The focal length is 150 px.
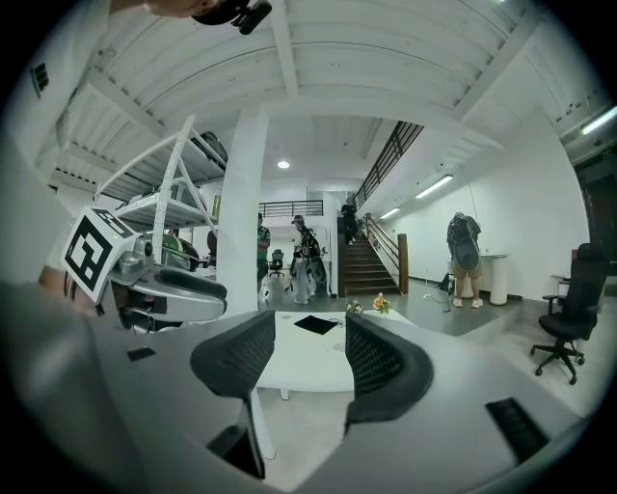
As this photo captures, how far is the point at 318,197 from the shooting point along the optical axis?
6654 millimetres

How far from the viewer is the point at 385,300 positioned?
0.724 m

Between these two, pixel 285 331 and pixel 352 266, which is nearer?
pixel 285 331

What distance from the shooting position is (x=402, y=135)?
243.0 cm

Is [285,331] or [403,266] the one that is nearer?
[285,331]

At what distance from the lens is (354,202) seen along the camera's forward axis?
6430 millimetres

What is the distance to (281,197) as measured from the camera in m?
6.644

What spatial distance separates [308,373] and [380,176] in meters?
4.656

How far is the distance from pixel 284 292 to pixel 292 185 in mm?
5163

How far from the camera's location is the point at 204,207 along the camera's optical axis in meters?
1.033

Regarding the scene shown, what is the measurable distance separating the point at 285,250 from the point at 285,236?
60.0cm

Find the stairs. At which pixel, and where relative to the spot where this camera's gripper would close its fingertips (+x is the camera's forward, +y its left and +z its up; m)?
(377, 266), offset (3.453, -1.724, -0.558)

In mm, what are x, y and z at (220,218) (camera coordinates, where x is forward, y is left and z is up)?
(983, 679, 184)

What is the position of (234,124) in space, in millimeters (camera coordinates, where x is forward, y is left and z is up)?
(1284, 871, 1351)

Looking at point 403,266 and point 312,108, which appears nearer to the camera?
point 312,108

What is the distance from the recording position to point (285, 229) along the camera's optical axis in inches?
253.47

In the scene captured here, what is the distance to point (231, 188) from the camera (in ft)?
3.300

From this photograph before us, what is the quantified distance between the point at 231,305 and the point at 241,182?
913 mm
